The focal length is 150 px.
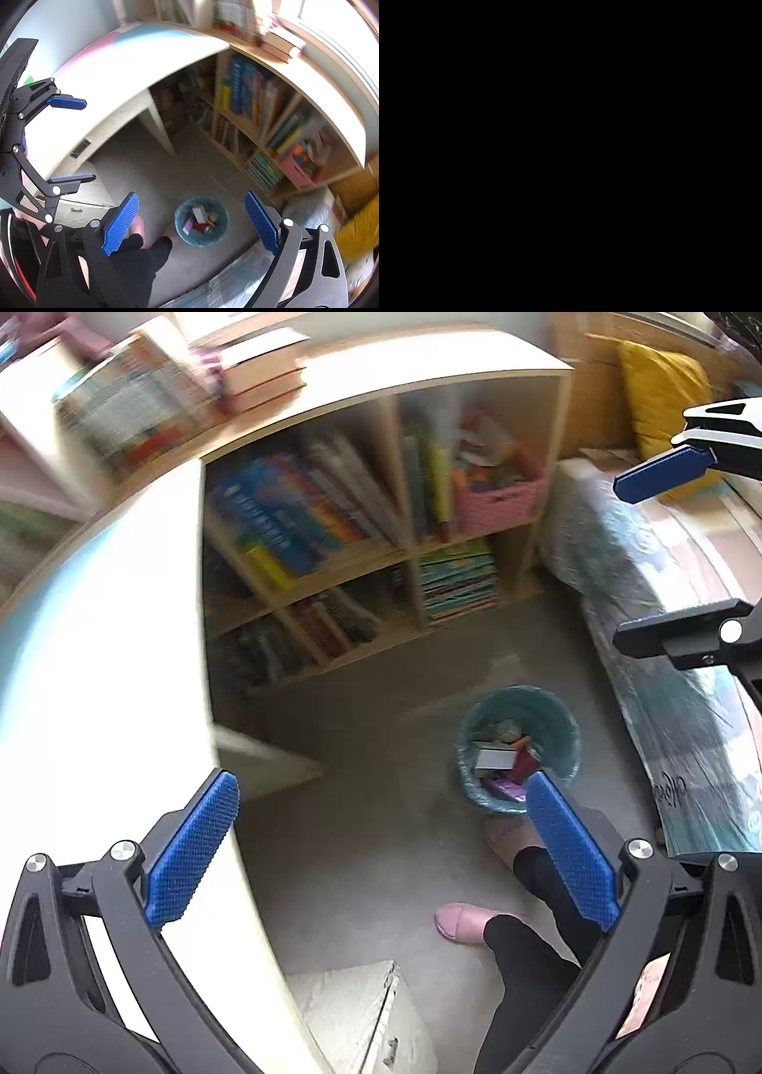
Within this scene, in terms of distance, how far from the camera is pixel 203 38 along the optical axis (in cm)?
33.9

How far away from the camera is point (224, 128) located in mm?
835

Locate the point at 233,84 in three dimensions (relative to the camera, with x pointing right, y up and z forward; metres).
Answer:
(0.174, 0.286, 0.533)

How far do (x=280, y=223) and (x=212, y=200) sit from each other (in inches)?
24.09

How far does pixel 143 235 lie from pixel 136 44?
1.02 m

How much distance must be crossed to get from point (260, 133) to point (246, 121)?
123mm

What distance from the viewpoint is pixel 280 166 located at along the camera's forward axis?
0.55 metres

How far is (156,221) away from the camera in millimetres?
865

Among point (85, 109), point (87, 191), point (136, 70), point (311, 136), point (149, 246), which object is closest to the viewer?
point (85, 109)

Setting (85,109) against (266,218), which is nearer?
(266,218)

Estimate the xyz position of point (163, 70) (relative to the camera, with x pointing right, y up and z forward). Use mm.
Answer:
(-61, 187, 282)

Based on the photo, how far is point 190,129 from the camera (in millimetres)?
1082

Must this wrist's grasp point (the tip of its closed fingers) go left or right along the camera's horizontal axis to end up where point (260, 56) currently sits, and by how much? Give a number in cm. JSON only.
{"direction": "right", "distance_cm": 19.8}

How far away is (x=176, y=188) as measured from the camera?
94.2 cm

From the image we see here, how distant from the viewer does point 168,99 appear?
0.78 metres

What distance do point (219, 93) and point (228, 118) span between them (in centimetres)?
13.0

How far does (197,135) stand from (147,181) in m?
0.49

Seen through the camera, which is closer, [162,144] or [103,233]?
[103,233]

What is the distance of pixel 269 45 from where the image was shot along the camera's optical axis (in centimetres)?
30.3

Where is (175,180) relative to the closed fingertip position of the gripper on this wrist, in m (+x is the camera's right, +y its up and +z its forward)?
(-0.110, -0.139, 0.833)

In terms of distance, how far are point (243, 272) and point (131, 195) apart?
2.272ft

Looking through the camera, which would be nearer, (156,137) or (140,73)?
(140,73)

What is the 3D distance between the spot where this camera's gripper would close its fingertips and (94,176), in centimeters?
10.4

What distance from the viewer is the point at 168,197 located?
922 millimetres

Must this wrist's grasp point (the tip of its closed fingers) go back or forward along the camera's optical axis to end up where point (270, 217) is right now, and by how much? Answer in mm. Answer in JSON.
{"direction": "back", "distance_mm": 57}

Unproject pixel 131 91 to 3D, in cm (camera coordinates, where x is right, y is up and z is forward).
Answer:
(-12.6, 13.1, 26.5)

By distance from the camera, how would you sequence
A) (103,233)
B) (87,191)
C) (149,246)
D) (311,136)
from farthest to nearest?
(149,246) > (87,191) > (311,136) > (103,233)
